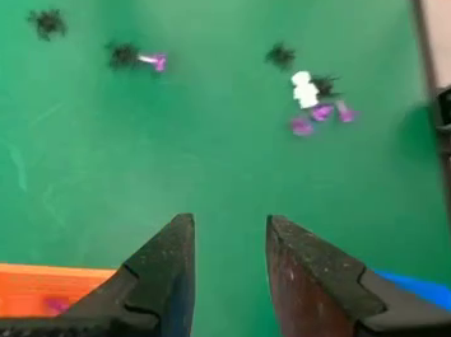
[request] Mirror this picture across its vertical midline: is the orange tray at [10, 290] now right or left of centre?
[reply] Right.
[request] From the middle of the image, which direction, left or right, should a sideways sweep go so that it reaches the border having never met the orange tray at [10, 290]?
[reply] Right.
